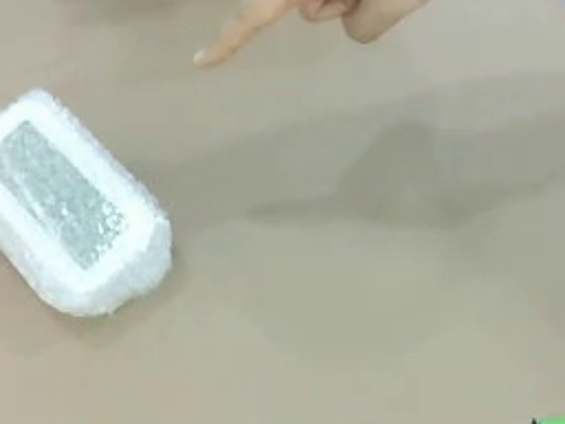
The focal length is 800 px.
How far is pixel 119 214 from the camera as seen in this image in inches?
18.59

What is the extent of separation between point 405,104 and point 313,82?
7.2 cm

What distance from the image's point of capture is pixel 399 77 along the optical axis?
0.59 m

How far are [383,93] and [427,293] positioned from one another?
0.17m

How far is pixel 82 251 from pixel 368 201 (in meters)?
0.19

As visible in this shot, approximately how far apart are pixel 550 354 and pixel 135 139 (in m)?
0.32

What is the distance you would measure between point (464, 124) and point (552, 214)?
9.4 centimetres

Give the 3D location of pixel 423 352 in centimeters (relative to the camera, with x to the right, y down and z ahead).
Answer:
(8.4, 8.4, 46.8)

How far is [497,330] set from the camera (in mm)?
472

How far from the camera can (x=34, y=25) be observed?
26.01 inches

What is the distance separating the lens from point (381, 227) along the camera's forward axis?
519 millimetres

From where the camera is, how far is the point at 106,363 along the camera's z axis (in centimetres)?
47.9

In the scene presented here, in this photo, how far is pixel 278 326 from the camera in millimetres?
486

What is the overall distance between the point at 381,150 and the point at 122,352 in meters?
0.22

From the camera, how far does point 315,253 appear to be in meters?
0.51

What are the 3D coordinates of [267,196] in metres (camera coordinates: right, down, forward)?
(-0.010, -0.010, 0.540)

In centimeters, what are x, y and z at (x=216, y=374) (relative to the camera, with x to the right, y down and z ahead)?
(-3.9, 9.7, 47.0)

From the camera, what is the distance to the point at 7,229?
0.47m

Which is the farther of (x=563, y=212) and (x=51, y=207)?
(x=563, y=212)

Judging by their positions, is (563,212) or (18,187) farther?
(563,212)
